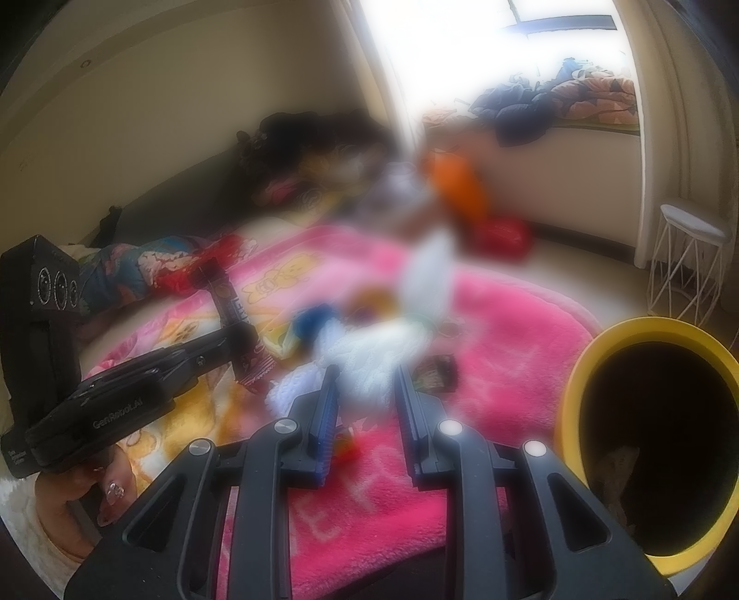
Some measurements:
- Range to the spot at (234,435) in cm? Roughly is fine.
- I'd say 27 cm.
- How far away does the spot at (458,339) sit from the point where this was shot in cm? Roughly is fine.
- Close to 32 cm.
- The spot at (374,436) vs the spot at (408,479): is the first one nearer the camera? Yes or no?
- No.
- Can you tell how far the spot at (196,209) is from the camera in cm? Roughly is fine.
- 179 cm from the camera.
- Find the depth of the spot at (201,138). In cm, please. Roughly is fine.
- Somewhere near 178 cm.
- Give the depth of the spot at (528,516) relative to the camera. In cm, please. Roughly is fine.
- Its depth is about 5 cm.
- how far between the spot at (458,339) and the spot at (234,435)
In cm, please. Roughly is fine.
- I get 28 cm.
